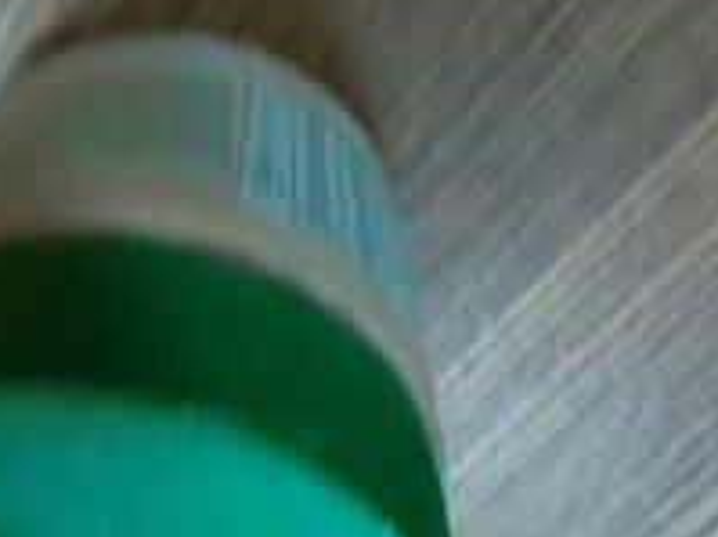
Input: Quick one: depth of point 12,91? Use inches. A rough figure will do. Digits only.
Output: 6
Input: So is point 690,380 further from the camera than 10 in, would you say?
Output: no
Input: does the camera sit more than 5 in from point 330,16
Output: yes
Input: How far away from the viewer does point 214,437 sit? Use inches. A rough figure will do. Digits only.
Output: 4
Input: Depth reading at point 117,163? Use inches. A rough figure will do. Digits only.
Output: 5
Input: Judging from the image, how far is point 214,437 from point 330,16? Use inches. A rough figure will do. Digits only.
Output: 3
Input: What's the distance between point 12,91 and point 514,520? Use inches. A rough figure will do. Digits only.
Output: 4
